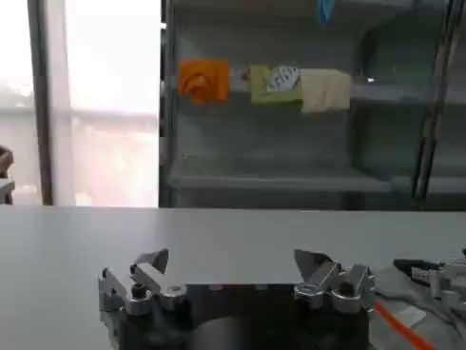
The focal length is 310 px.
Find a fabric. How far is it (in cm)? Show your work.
Location: (203, 74)
Edges: (179, 82), (228, 82)
Span in pixels = 228 - 179 = 49 px
Actual span: about 17.7 cm
Distance = focal length * actual span / span in pixels = 310 * 17.7 / 49 = 112.0 cm
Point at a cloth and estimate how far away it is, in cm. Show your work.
Location: (325, 83)
Edges: (301, 90), (350, 90)
Span in pixels = 350 - 301 = 49 px
Actual span: about 18.9 cm
Distance = focal length * actual span / span in pixels = 310 * 18.9 / 49 = 119.6 cm
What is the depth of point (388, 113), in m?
1.337
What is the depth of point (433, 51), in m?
1.091
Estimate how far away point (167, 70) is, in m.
1.017
